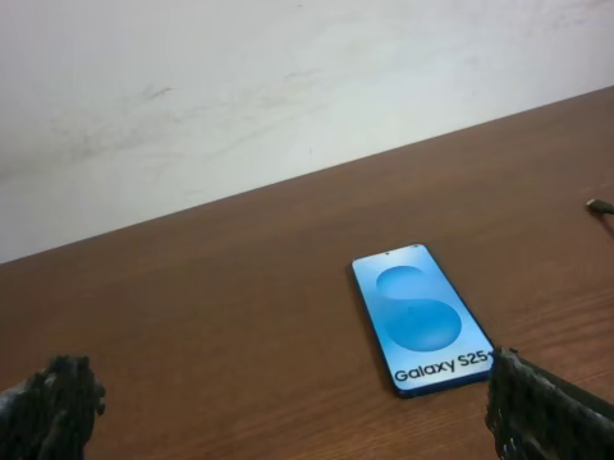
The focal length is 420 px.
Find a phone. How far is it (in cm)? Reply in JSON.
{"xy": [435, 343], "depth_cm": 30.1}
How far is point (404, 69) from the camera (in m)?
0.595
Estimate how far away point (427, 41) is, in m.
0.583
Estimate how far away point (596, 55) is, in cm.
64.0
